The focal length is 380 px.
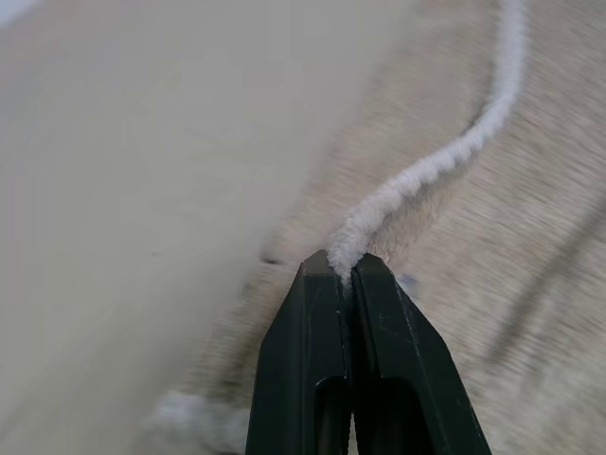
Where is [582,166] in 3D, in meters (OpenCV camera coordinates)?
(0.091, -0.021, 0.120)

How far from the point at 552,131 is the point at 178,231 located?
0.156 meters

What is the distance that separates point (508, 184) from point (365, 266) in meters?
0.070

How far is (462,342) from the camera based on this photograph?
9.7 cm

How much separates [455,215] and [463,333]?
0.118 feet

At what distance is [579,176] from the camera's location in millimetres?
118

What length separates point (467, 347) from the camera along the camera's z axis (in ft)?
0.317

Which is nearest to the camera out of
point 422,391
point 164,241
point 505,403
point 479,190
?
point 422,391

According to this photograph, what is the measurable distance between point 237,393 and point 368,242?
4.9 centimetres

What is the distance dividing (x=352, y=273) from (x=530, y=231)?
0.215 feet

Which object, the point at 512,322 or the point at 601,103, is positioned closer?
the point at 512,322

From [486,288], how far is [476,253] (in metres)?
0.011

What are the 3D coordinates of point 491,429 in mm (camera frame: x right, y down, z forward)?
(45, 48, 89)

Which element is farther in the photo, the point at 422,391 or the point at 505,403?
the point at 505,403

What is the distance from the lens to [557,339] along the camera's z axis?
0.096 m

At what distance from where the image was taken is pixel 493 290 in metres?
0.103

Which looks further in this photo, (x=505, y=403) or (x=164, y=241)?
(x=164, y=241)

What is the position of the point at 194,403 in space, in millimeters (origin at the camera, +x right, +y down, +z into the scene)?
(-27, 44, 93)

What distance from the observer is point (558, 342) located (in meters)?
0.095

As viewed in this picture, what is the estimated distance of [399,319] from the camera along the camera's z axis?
67 mm

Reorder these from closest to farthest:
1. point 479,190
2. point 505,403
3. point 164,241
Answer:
point 505,403 < point 479,190 < point 164,241

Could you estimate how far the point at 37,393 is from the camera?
0.475 ft

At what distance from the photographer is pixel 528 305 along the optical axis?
100 mm
